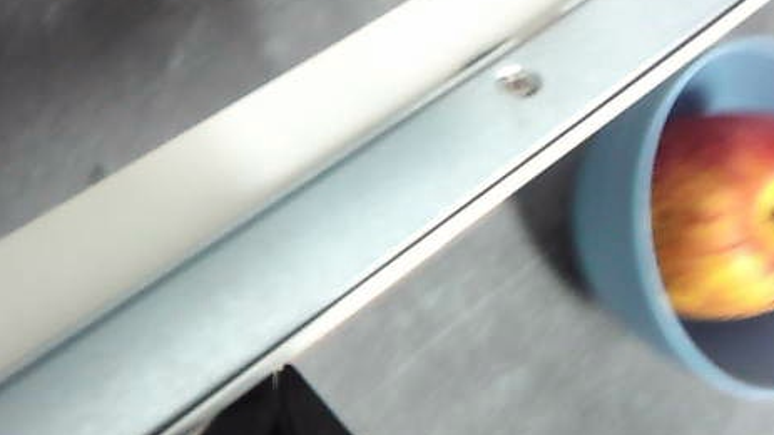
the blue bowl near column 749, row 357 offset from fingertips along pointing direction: 12.6 cm
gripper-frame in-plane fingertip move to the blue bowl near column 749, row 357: 16.4 cm right; 7.3 cm down
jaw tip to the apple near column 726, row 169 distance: 19.3 cm
